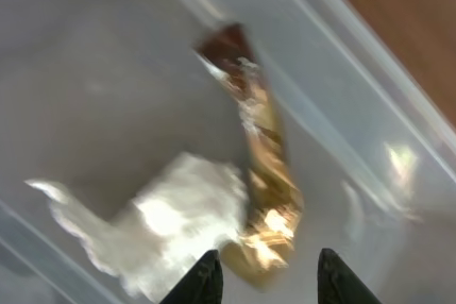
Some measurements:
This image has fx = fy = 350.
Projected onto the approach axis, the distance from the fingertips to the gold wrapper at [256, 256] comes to 3.3 inches.
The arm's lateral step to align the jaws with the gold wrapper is 0.4 inches left.
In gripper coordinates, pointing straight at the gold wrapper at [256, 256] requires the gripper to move down.
